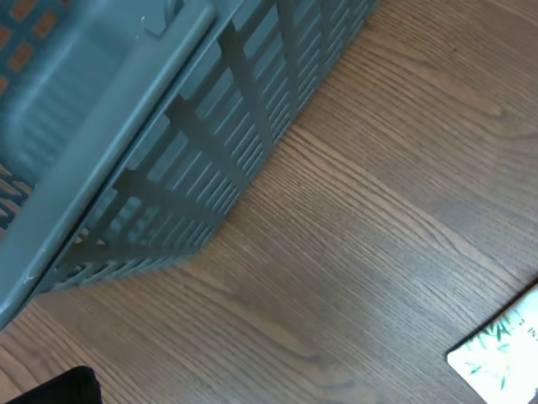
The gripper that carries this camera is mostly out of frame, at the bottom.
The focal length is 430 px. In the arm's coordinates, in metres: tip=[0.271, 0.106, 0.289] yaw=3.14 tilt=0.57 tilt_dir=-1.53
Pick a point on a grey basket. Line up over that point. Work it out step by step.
Grey basket: pixel (96, 113)
Where the gripper would land: (329, 317)
Error right in the picture ≈ -0.074 m
Error up in the picture ≈ 0.080 m
Picture right, in the arm's axes = (cos(yaw), sin(yaw)) = (cos(3.14), sin(3.14)) = (-1.000, 0.002)
Picture up, in the arm's axes = (-sin(yaw), cos(yaw)) = (-0.002, -1.000)
Move = error right × picture right + error up × picture up = -0.074 × (-1.000, 0.002) + 0.080 × (-0.002, -1.000) = (0.074, -0.080) m
New position = tip + move = (0.271, 0.106) + (0.074, -0.080) = (0.345, 0.026) m
Length of the move = √(0.074² + (-0.080)²) = 0.109 m
Lined up to begin with (within 0.02 m)? 0.109 ≥ 0.02, so no
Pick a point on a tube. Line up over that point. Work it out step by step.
Tube: pixel (509, 359)
Where the gripper would land: (329, 317)
Error right in the picture ≈ 0.151 m
Error up in the picture ≈ -0.033 m
Picture right, in the arm's axes = (cos(yaw), sin(yaw)) = (cos(3.14), sin(3.14)) = (-1.000, 0.002)
Picture up, in the arm's axes = (-sin(yaw), cos(yaw)) = (-0.002, -1.000)
Move = error right × picture right + error up × picture up = 0.151 × (-1.000, 0.002) + (-0.033) × (-0.002, -1.000) = (-0.151, 0.033) m
New position = tip + move = (0.271, 0.106) + (-0.151, 0.033) = (0.120, 0.139) m
Length of the move = √((-0.151)² + 0.033²) = 0.155 m
Lined up to begin with (within 0.02 m)? 0.155 ≥ 0.02, so no
